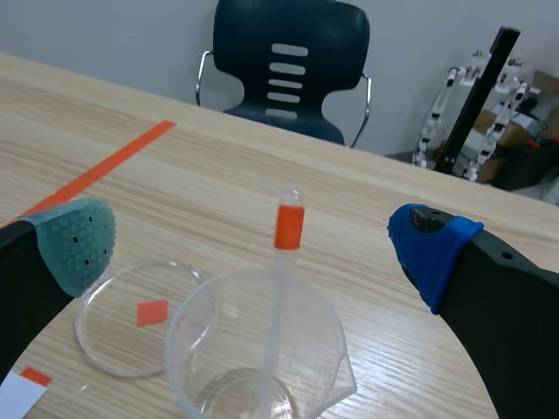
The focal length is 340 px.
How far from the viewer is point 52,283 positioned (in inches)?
3.36

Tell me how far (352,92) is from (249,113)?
395 mm

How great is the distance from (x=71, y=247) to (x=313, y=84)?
3.584 ft

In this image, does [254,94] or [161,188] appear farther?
[254,94]

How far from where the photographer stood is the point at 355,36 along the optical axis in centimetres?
96.4

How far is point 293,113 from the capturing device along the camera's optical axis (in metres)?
1.190

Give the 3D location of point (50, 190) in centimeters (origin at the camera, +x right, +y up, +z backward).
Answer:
(-23.0, 1.7, -33.1)

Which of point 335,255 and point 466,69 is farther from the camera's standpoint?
point 466,69

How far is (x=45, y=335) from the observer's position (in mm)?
225

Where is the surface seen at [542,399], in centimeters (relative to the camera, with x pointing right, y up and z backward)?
(4.8, -3.6, -6.3)

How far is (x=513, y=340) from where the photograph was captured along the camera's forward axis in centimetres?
6.9

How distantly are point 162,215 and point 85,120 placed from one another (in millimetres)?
219

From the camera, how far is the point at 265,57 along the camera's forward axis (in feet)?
3.426

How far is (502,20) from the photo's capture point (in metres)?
1.396

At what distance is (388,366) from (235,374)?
0.109 m

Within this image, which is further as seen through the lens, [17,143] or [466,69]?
[466,69]

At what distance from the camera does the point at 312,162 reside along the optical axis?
1.432 feet

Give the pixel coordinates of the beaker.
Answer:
[222,348]
